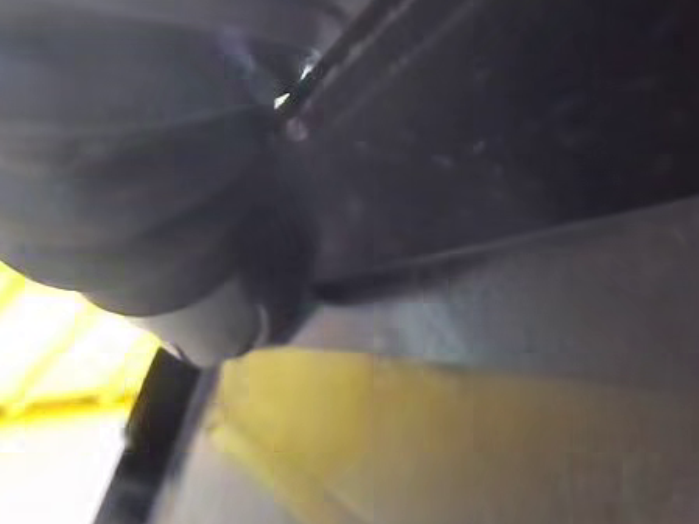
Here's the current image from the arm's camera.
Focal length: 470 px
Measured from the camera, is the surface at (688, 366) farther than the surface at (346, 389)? No
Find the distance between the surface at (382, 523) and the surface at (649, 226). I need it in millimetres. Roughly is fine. 57 mm
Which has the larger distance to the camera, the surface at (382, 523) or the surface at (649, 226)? The surface at (382, 523)
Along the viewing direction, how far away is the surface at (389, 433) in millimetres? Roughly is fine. 79 mm
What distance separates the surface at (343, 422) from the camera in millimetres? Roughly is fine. 89 mm
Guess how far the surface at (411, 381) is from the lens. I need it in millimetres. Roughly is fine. 77 mm
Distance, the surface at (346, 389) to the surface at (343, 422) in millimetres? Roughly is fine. 6 mm
